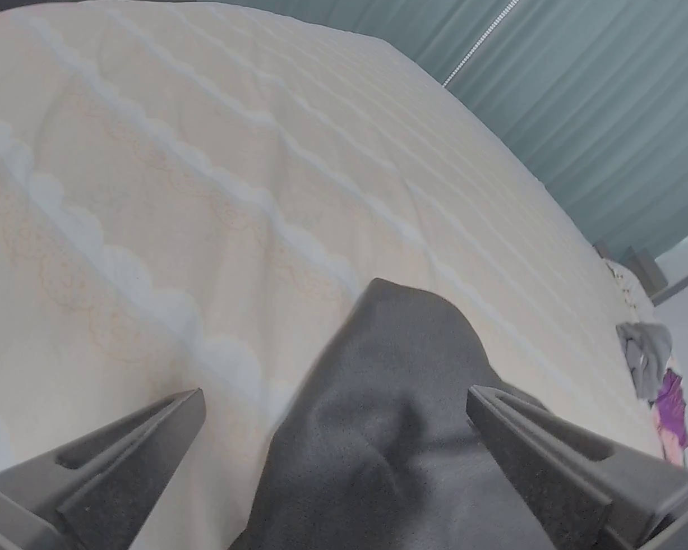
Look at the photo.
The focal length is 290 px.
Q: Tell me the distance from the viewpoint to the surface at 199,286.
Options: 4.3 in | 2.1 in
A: 4.3 in
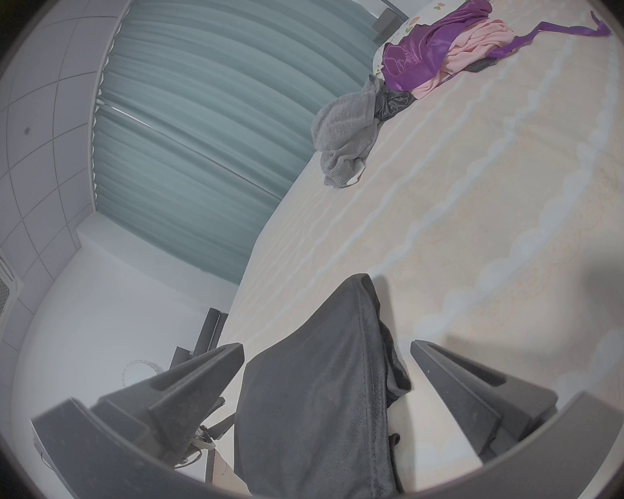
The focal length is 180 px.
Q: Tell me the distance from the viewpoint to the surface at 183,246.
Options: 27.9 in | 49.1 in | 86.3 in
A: 86.3 in
